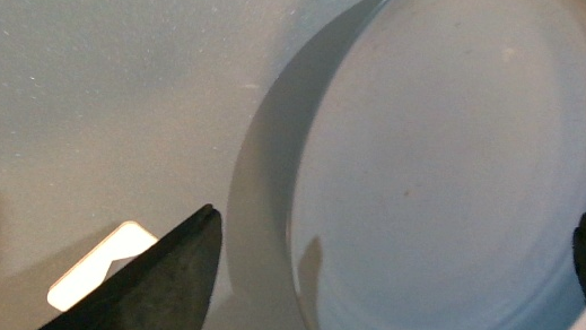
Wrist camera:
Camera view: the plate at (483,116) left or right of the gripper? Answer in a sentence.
The lateral correction needed for the plate is to the right.
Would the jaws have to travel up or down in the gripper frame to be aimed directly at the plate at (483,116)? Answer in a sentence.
In the gripper's own frame, pointing straight at the plate at (483,116) requires the gripper to move down.
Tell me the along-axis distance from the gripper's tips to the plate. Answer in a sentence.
The approach-axis offset between the TCP and the plate is 0.102 metres.
